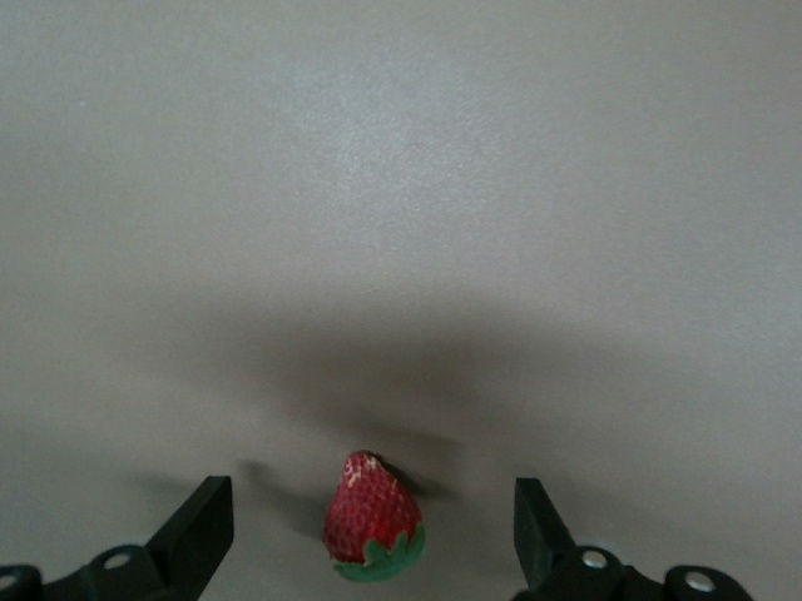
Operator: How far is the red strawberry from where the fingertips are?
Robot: 2.1 cm
